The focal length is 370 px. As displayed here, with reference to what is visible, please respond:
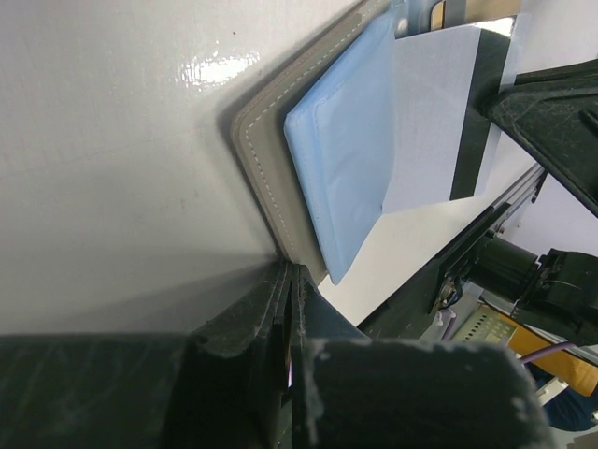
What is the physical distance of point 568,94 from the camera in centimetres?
14.5

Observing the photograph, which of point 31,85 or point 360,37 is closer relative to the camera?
point 31,85

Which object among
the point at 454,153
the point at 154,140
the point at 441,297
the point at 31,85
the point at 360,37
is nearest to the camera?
the point at 31,85

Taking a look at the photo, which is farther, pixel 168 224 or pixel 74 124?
pixel 168 224

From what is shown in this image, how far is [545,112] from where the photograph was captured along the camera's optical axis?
0.150 m

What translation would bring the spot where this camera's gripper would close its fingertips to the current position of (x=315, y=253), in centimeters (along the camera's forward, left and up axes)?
(0.4, -1.0, 0.6)

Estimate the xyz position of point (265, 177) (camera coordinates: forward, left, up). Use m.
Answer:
(0.111, 0.011, 0.015)

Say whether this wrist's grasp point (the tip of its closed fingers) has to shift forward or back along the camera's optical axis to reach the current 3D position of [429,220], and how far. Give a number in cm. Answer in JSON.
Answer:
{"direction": "forward", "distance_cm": 12.4}

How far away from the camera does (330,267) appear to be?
154mm

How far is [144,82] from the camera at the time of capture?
79mm

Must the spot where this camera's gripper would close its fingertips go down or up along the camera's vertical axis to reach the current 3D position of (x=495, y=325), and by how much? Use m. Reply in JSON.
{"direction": "down", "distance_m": 0.180}

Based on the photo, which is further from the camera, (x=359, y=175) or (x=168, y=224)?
(x=359, y=175)

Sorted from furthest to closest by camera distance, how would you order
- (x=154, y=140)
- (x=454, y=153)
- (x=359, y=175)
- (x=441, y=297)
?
(x=441, y=297), (x=454, y=153), (x=359, y=175), (x=154, y=140)

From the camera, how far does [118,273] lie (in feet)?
0.312

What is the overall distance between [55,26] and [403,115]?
12.0 centimetres

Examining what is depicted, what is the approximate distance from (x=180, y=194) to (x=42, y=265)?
3.5 centimetres

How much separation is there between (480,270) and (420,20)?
1.137ft

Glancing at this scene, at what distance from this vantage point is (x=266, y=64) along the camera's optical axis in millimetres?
100

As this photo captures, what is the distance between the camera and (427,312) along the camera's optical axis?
0.408 metres

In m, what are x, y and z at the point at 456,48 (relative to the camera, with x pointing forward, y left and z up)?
(0.136, -0.058, 0.068)

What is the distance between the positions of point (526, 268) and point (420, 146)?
310 mm

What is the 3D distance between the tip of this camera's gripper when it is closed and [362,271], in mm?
79

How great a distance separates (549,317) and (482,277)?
7.6 cm

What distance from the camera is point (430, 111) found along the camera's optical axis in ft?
0.495

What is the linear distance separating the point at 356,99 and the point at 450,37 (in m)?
0.048

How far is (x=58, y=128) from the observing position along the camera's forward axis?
71 millimetres

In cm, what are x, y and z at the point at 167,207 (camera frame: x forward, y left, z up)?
(9.7, 3.6, 0.6)
